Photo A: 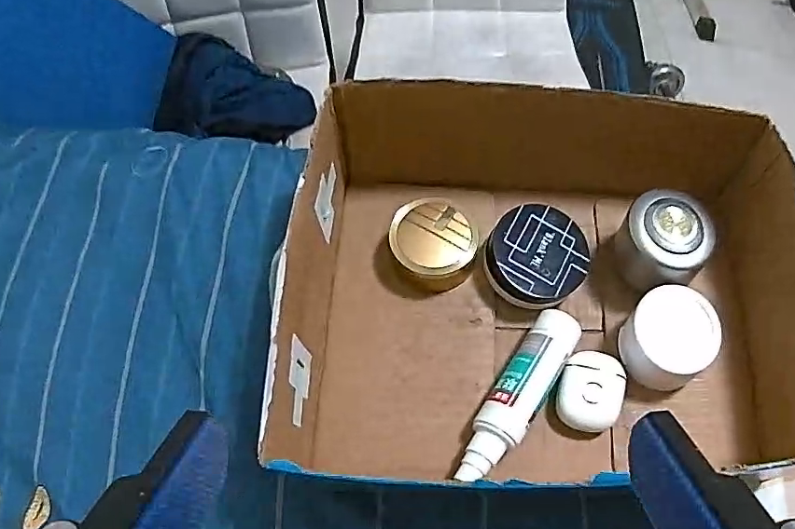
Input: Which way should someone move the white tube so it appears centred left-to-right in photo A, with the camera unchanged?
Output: left
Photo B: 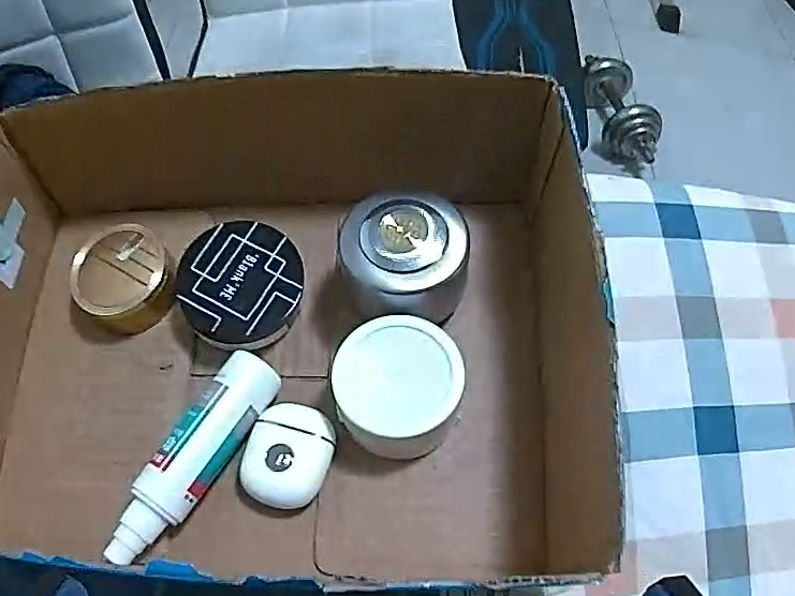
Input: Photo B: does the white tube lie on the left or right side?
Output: left
